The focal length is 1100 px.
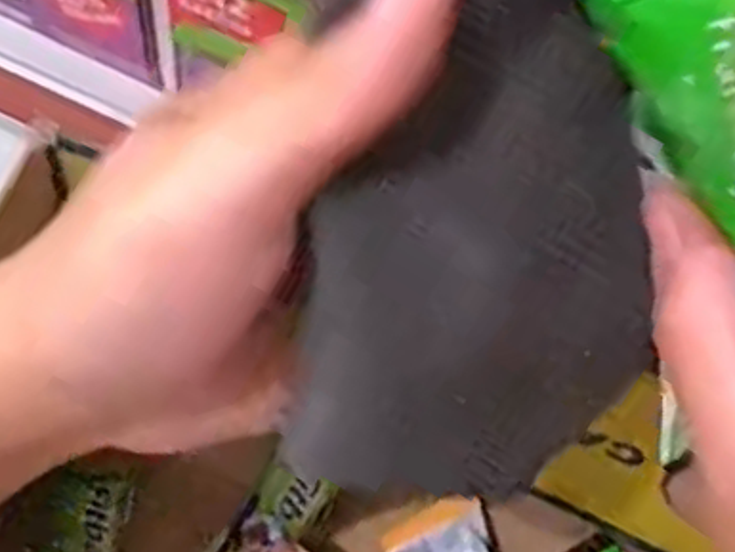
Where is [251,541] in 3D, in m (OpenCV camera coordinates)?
(-0.050, 0.115, 0.468)

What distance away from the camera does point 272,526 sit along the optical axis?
47.0 cm

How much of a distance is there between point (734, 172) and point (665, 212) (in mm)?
18

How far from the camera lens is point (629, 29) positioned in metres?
0.174

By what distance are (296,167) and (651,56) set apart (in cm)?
5.7

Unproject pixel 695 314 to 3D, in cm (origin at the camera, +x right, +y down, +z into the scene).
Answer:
(5.7, 0.7, 19.7)

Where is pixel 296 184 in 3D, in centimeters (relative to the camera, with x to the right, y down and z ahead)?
(-1.1, -1.5, 17.9)

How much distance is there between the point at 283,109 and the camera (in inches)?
6.86

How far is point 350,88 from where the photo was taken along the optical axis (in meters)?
0.172

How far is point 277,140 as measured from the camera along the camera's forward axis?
0.573 ft

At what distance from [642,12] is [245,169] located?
6.5cm

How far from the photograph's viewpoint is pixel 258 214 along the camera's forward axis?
0.180 meters

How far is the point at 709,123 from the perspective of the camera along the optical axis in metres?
0.183

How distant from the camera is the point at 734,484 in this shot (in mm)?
191

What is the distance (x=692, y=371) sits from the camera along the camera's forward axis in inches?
7.77

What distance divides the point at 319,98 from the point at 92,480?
0.359m

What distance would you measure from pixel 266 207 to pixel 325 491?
1.108 feet

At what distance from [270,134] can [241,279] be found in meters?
0.026
